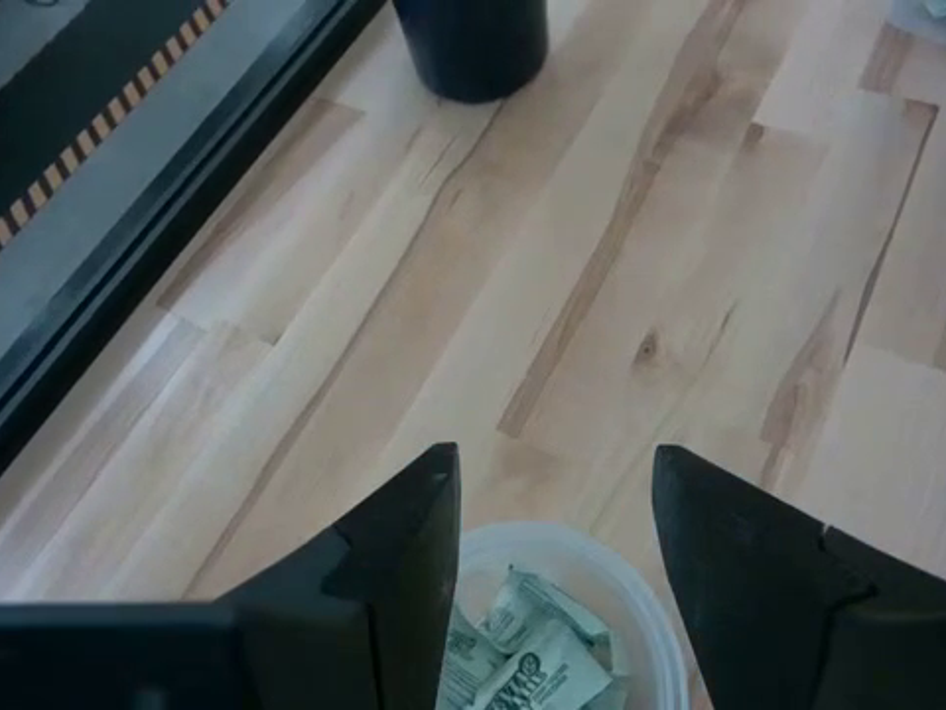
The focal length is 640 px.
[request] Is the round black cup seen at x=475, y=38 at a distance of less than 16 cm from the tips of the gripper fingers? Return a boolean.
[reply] false
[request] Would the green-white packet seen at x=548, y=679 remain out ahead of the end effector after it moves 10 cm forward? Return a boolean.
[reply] false
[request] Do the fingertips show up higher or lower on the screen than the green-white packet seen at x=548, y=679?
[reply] higher
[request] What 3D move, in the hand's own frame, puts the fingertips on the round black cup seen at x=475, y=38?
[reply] left by 2.5 cm, up by 10.4 cm and forward by 30.0 cm
